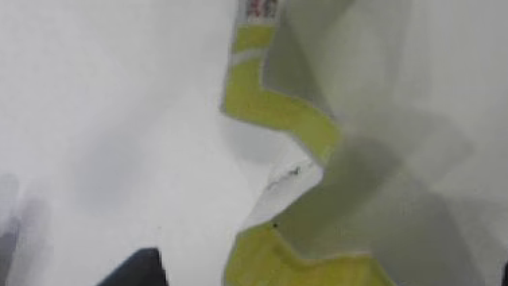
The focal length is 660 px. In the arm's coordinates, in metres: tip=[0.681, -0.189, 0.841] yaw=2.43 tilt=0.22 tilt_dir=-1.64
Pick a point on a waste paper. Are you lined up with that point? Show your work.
Waste paper: at (334, 193)
Where the gripper would land: (349, 185)
Gap right in the image ≈ -0.003 m
Gap up in the image ≈ -0.003 m
Image right, in the arm's axes = (cos(yaw), sin(yaw)) = (cos(2.43), sin(2.43)) = (-0.757, 0.653)
Image up, in the arm's axes = (-sin(yaw), cos(yaw)) = (-0.653, -0.757)
Move = gap right × image right + gap up × image up = -0.003 × (-0.757, 0.653) + (-0.003) × (-0.653, -0.757) = (0.004, 0.000) m
Target = tip + move = (0.681, -0.189) + (0.004, 0.000) = (0.685, -0.189) m
Distance to move = √(0.004² + 0.000²) = 0.004 m
Lined up (within 0.02 m)? 0.004 < 0.02, so yes
